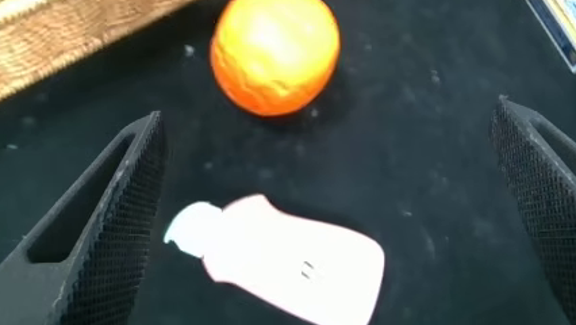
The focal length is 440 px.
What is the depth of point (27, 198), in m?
0.234
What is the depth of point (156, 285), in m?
0.237
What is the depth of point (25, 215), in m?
0.231
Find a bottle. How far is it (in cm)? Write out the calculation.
Pixel: (299, 260)
Opposite edges: (178, 215), (378, 295)
Span in the image = √((378 - 178)² + (295 - 215)²) = 215 px
True span ≈ 11.5 cm
Depth = focal length × true span / span in the image = 440 × 11.5 / 215 = 23.5 cm
